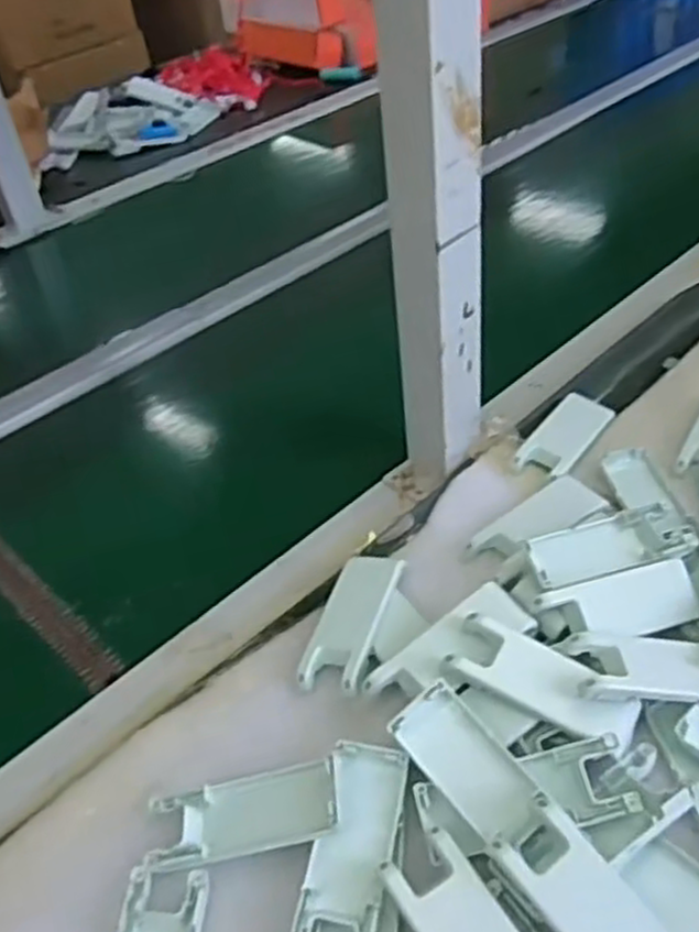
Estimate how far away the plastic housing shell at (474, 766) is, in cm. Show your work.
Edge pixels: (412, 700), (527, 835)
Actual span ≈ 9.0 cm
Span in the image = √((527 - 412)² + (835 - 700)²) = 177 px
Focal length ≈ 820 px
Depth = focal length · actual span / span in the image = 820 · 9.0 / 177 = 41.7 cm
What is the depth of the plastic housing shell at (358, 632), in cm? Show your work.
Edge pixels: (400, 559), (345, 690)
Actual span ≈ 8.8 cm
Span in the image = √((400 - 345)² + (690 - 559)²) = 142 px
Depth = focal length · actual span / span in the image = 820 · 8.8 / 142 = 50.8 cm
